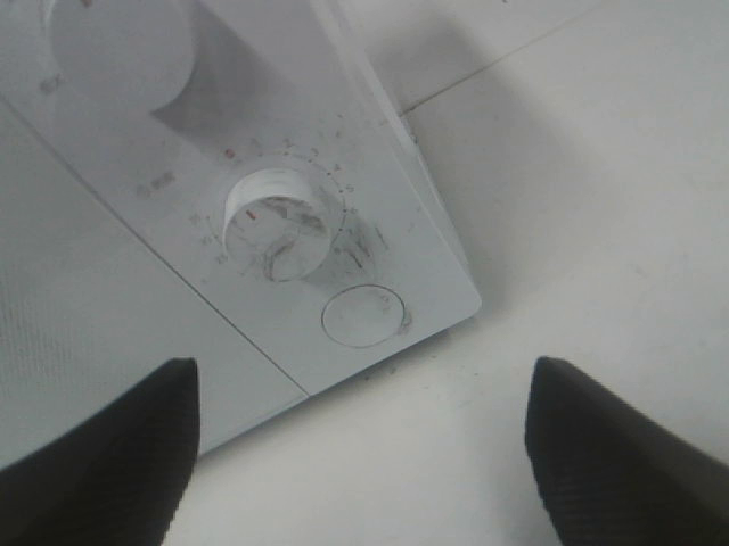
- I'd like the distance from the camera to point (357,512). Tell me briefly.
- 23.6 centimeters.
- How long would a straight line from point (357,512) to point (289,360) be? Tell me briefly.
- Around 6.9 centimeters, point to point.
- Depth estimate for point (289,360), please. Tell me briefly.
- 25.2 centimeters, roughly.
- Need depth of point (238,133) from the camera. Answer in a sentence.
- It's 18.6 centimeters away.
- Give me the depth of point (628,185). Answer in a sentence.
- I'd say 28.7 centimeters.
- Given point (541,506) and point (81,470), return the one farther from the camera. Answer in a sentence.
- My answer is point (541,506).
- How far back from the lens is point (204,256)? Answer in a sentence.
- The camera is 21.3 centimeters from point (204,256).
